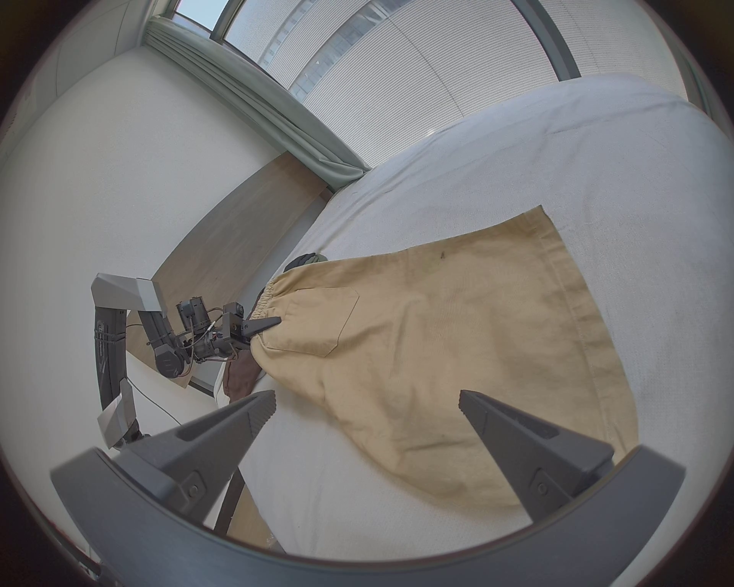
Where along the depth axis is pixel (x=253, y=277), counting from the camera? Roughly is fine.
0.95 m

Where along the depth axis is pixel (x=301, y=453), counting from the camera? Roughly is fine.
0.22 m

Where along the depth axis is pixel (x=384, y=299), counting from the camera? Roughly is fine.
0.27 m

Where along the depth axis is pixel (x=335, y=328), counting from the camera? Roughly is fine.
0.27 m

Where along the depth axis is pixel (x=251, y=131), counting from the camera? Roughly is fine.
1.00 m

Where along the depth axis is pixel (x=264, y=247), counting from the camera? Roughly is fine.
1.00 m

